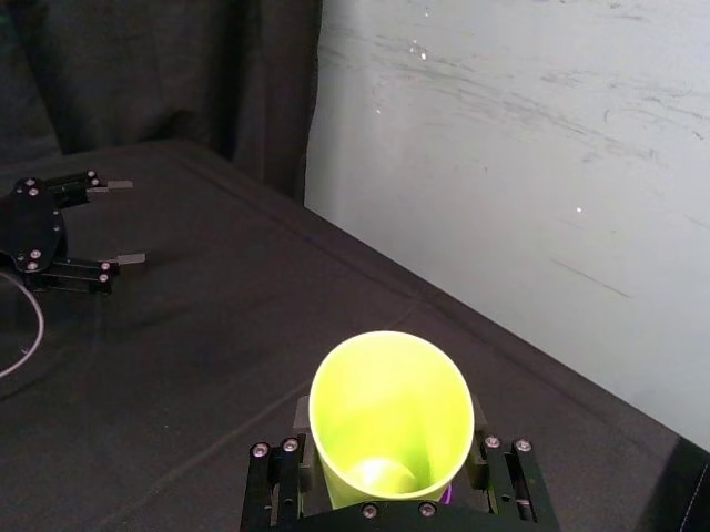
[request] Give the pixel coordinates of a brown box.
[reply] Not in the image
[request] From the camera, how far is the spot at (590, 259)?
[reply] Around 61.4 centimeters
